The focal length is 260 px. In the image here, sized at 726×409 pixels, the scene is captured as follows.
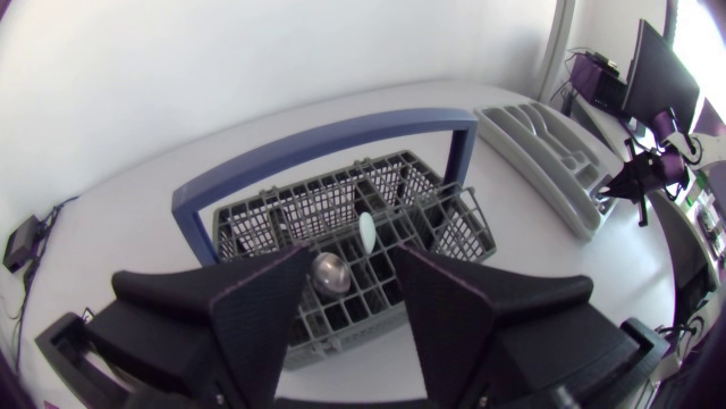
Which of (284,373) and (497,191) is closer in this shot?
(284,373)

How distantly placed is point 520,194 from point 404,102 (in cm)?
35.6

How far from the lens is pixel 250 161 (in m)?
0.120

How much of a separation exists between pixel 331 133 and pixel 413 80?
0.678 m

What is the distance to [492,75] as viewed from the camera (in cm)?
86.5

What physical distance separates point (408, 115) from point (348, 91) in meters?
0.539

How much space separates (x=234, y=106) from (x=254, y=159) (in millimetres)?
491

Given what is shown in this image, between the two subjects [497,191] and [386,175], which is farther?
[497,191]

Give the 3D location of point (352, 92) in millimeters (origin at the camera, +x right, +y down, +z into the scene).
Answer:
(0, -246, 653)

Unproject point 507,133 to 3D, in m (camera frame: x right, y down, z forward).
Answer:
(0.352, -0.117, 0.499)

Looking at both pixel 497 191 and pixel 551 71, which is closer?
pixel 497 191

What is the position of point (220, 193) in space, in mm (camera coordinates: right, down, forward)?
(-67, 4, 119)

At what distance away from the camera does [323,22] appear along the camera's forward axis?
0.490 metres

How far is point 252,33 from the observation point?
438mm

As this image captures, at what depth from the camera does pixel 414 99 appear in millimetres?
627

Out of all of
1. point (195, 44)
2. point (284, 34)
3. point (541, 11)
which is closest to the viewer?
point (195, 44)

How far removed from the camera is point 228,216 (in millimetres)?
222

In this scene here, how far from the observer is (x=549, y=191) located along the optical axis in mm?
361

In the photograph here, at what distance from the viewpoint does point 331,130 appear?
13.4cm

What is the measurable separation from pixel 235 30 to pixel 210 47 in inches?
2.43

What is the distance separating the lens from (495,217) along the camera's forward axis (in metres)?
0.359

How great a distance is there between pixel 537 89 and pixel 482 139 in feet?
1.629

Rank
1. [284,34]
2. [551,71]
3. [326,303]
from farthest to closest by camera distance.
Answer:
[551,71], [284,34], [326,303]
